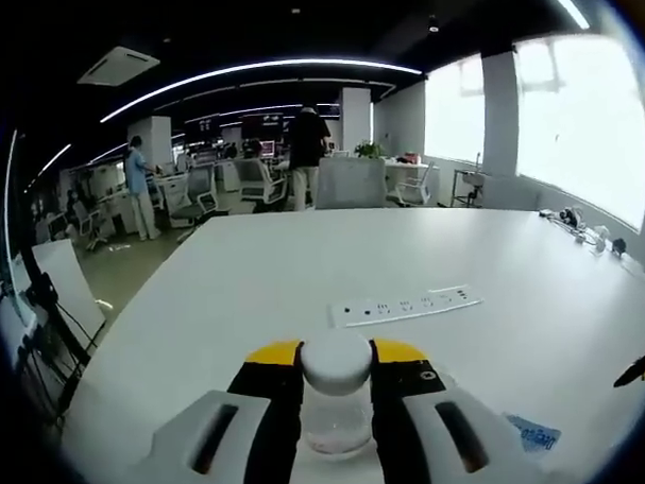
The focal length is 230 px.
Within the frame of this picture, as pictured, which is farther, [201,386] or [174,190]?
[174,190]

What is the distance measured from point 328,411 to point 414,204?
2599mm

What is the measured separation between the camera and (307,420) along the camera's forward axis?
0.619ft

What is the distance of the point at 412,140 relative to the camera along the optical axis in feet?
13.797

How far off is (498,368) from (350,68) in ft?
17.166

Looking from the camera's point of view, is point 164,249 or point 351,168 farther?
point 164,249

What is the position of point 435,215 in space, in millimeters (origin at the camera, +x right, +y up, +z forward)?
(439, 103, 798)

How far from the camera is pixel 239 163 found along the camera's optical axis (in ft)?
8.042

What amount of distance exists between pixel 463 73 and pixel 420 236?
139.58 inches

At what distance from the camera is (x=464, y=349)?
252 millimetres

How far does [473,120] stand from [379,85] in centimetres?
308.0

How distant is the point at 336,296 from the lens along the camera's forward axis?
0.397 meters

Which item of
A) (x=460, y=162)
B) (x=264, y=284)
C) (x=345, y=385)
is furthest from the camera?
(x=460, y=162)

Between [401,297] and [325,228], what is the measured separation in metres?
0.374

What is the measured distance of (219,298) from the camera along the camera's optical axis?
15.48 inches

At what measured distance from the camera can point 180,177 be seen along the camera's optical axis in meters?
2.664

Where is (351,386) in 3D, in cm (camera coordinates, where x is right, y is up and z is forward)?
(1.1, -6.3, 8.2)

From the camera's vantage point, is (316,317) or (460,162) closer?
(316,317)

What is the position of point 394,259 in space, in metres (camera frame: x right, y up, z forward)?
(0.169, -0.041, 0.508)

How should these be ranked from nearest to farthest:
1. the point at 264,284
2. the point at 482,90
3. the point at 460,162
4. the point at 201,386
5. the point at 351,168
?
the point at 201,386, the point at 264,284, the point at 351,168, the point at 482,90, the point at 460,162

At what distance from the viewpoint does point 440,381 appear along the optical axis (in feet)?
0.206

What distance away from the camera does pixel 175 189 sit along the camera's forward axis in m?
2.688

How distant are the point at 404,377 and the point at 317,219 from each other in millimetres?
730
